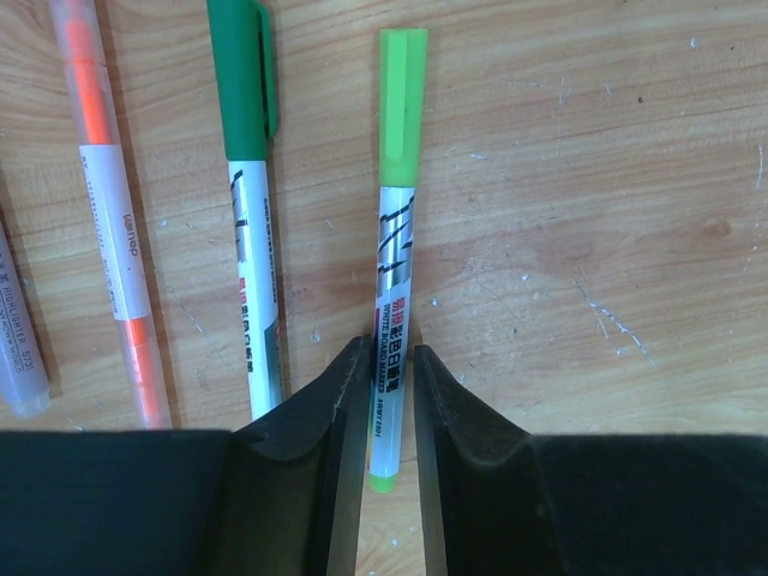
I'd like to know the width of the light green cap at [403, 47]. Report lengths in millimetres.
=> 11 millimetres
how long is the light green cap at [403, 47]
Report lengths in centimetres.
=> 3.9 centimetres
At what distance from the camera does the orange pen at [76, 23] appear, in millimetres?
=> 116 millimetres
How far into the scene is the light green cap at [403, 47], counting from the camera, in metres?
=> 0.117 metres
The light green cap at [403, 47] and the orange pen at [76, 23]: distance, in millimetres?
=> 82 millimetres
